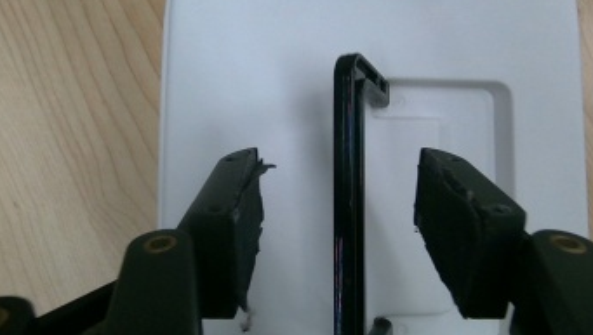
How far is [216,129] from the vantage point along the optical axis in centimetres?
14.9

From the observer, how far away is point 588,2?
0.604 ft

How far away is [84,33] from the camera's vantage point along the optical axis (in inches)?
6.91

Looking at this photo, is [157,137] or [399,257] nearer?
[399,257]

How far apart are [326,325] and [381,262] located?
0.033 metres

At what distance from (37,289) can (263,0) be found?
159mm

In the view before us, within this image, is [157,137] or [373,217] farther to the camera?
[157,137]

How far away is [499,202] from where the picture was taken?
0.073m

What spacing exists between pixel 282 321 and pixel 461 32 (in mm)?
139

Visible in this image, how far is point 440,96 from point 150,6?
139 millimetres

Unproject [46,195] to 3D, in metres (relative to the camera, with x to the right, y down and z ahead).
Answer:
(-0.112, 0.012, 0.173)

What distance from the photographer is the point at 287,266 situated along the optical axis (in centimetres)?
15.0

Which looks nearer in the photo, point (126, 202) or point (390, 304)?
point (390, 304)

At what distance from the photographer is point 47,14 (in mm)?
175

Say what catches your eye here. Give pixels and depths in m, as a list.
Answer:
- black handle (350, 210): 0.112 m

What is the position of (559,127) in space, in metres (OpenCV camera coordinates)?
(0.111, -0.017, 0.154)

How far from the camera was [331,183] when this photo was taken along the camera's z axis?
15.1 cm

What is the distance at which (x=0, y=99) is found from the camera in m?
0.173
